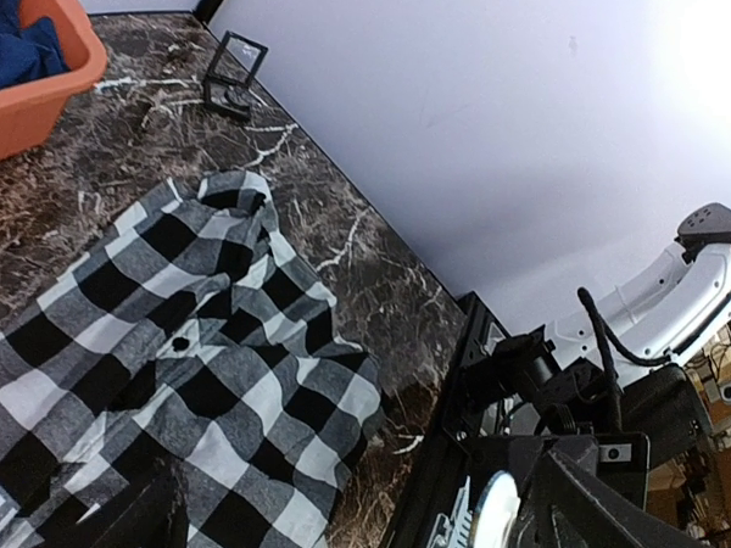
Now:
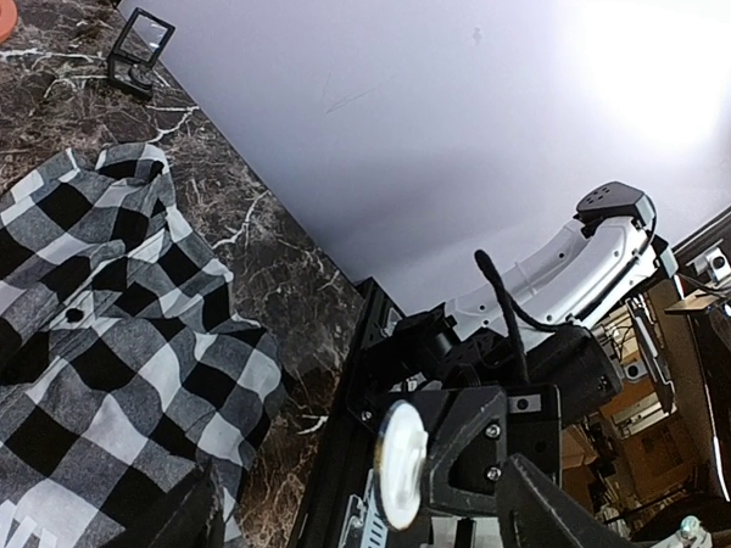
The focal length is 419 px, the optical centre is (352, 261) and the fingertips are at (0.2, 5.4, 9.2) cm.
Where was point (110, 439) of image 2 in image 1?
[212, 464]
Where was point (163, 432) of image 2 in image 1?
[263, 456]
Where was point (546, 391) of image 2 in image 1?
[637, 441]
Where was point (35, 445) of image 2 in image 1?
[141, 466]
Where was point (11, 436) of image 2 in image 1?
[118, 458]
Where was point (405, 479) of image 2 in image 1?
[496, 541]
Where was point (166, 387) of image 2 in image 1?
[268, 413]
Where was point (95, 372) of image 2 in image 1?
[200, 399]
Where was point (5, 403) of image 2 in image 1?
[113, 428]
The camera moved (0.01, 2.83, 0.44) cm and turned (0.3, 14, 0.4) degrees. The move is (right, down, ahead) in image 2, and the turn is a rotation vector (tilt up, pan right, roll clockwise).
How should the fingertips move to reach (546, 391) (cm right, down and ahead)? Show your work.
Same point in image 1: (637, 441)
Lens distortion: too large to triangulate
Estimated depth ≈ 19.5 cm
Right of the camera ≈ 10.1 cm
Down from the camera ≈ 6.8 cm
Offset = (right, down, depth) - fingertips = (10.1, 6.8, 19.5) - (0.2, 5.4, 9.2) = (9.9, 1.4, 10.3) cm
If I closed now, would that point be between the fingertips? no
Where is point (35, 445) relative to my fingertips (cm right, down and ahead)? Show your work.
Same point in image 1: (141, 466)
Lens distortion: too large to triangulate
Estimated depth ≈ 18.6 cm
Right of the camera ≈ -19.2 cm
Down from the camera ≈ 11.2 cm
Offset = (right, down, depth) - fingertips = (-19.2, 11.2, 18.6) - (0.2, 5.4, 9.2) = (-19.4, 5.8, 9.4) cm
If I closed now, would that point be between the fingertips? no
